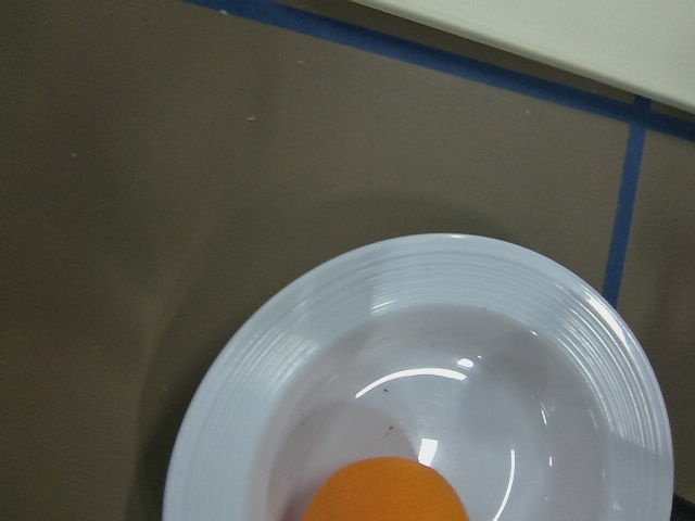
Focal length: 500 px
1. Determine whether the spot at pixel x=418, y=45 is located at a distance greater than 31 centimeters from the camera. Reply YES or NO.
NO
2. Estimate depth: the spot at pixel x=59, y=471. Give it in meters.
0.203 meters
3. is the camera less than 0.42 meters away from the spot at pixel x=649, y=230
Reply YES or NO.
YES
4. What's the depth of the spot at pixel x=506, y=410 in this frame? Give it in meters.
0.237 meters
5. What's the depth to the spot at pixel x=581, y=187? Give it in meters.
0.249 meters
